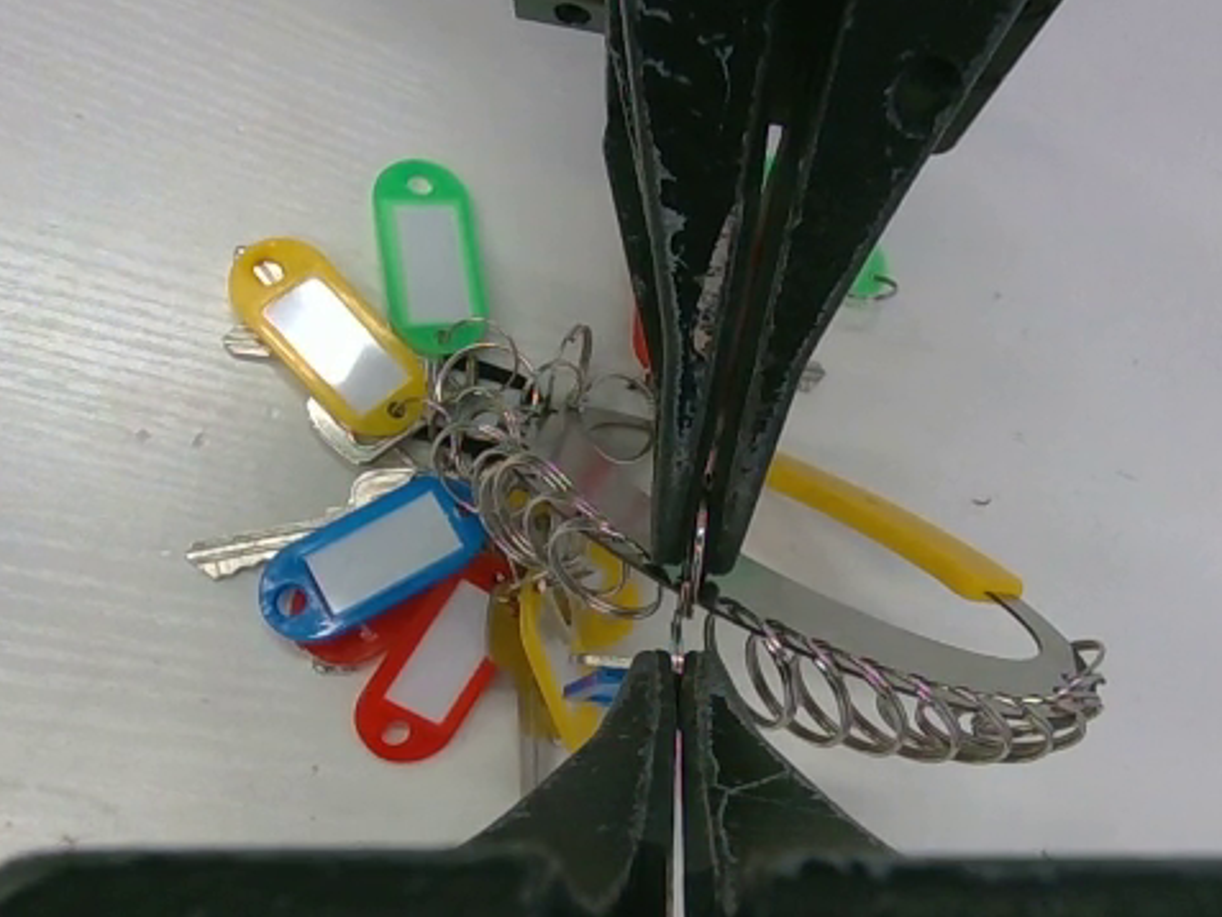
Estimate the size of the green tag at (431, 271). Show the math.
Real size ≈ 4.7 cm
Endpoints: (414, 159), (444, 354)
Apparent size = √((444 - 414)² + (354 - 159)²) = 197 px
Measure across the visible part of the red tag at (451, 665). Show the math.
Real size ≈ 2.2 cm
Endpoints: (401, 631), (484, 687)
Apparent size = √((484 - 401)² + (687 - 631)²) = 100 px
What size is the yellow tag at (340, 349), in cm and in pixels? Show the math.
Real size ≈ 5.0 cm
Endpoints: (248, 250), (411, 426)
Apparent size = √((411 - 248)² + (426 - 250)²) = 240 px
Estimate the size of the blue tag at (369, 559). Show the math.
Real size ≈ 4.4 cm
Endpoints: (264, 617), (460, 511)
Apparent size = √((460 - 264)² + (617 - 511)²) = 223 px
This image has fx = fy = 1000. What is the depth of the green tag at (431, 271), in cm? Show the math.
Distance from the camera = focal length · real size / apparent size = 1000 · 4.7 / 197 = 23.9 cm
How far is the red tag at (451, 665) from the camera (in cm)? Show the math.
Distance from the camera = focal length · real size / apparent size = 1000 · 2.2 / 100 = 22.0 cm
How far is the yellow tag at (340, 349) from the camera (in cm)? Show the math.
Distance from the camera = focal length · real size / apparent size = 1000 · 5.0 / 240 = 20.8 cm
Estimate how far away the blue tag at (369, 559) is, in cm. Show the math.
Distance from the camera = focal length · real size / apparent size = 1000 · 4.4 / 223 = 19.7 cm
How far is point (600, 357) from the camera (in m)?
0.24
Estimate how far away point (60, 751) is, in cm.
18.7
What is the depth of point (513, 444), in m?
0.21
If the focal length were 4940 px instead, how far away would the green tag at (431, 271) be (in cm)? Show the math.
Distance from the camera = focal length · real size / apparent size = 4940 · 4.7 / 197 = 117.9 cm
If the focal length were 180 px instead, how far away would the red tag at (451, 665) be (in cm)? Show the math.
Distance from the camera = focal length · real size / apparent size = 180 · 2.2 / 100 = 4.0 cm
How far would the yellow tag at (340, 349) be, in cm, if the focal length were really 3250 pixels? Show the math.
Distance from the camera = focal length · real size / apparent size = 3250 · 5.0 / 240 = 67.7 cm
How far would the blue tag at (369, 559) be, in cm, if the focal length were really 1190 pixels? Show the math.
Distance from the camera = focal length · real size / apparent size = 1190 · 4.4 / 223 = 23.5 cm
